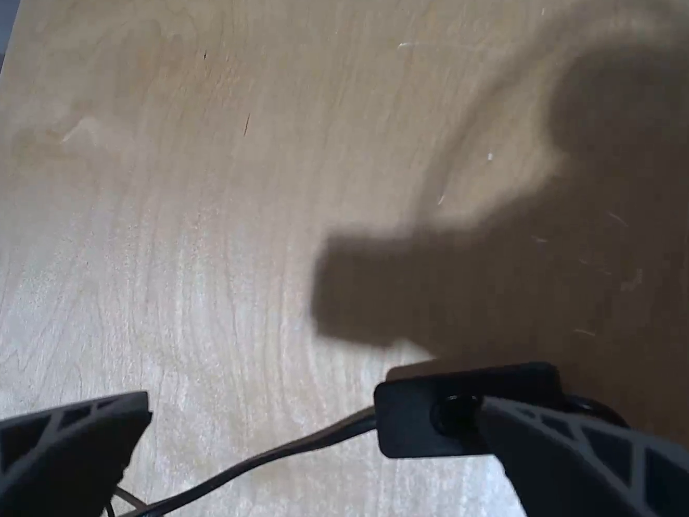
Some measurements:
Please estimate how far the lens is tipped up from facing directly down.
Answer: 28 degrees
